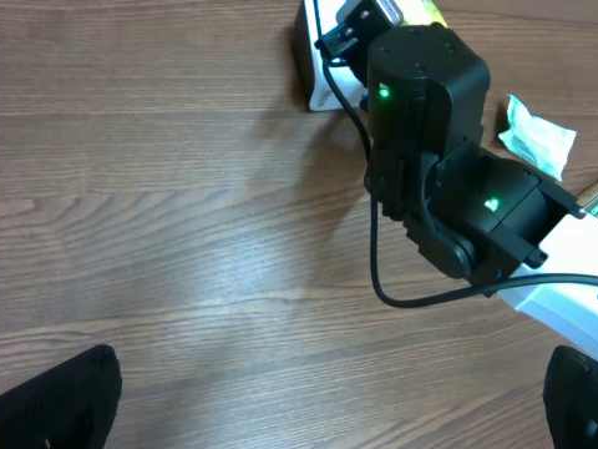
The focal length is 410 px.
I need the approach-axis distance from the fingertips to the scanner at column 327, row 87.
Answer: Around 0.408 m to go.
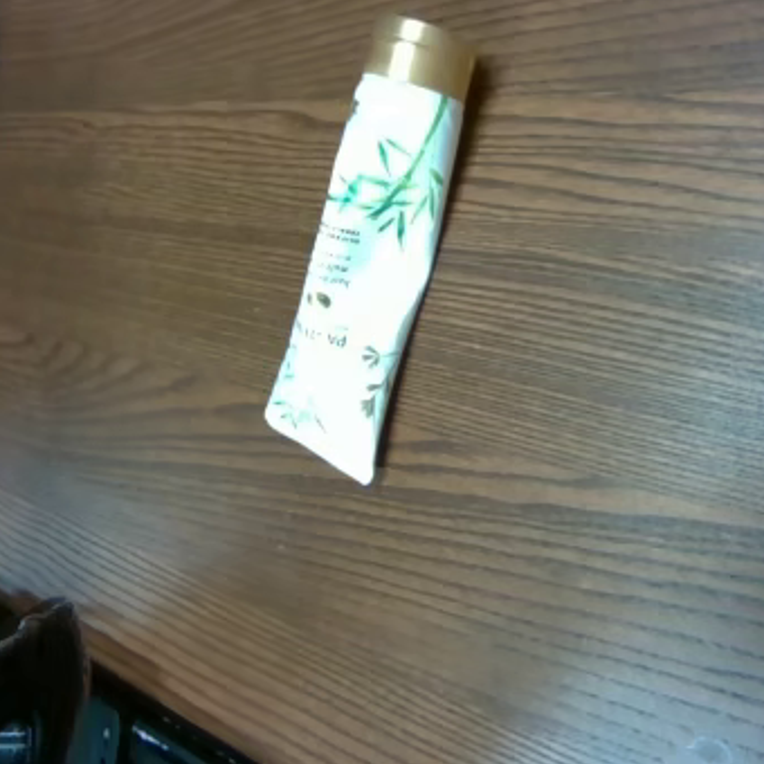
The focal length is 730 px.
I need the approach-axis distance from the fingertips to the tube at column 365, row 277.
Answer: Around 0.257 m to go.
